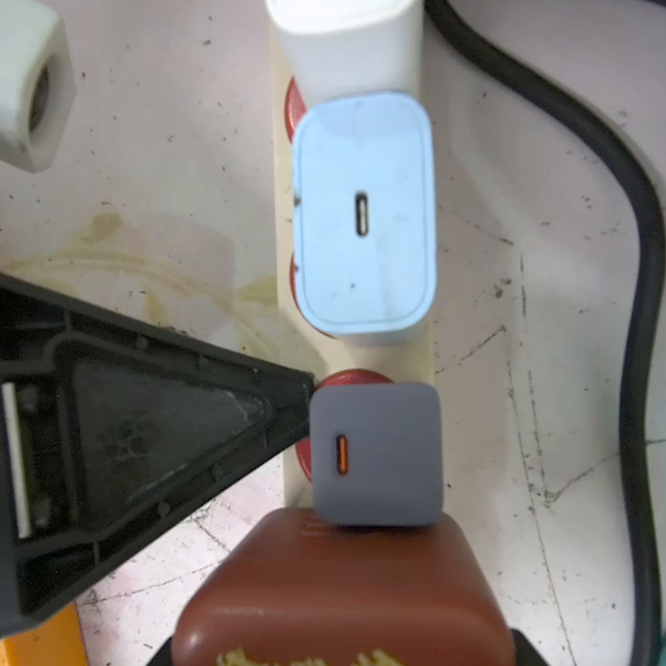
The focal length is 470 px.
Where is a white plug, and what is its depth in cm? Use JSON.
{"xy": [344, 35], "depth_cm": 8.2}
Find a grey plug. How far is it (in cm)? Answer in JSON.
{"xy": [376, 453], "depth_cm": 9.9}
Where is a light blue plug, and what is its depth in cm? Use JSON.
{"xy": [362, 215], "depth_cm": 9.2}
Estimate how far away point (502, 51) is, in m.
0.154
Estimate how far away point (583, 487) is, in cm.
15.1
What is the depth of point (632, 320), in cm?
14.8
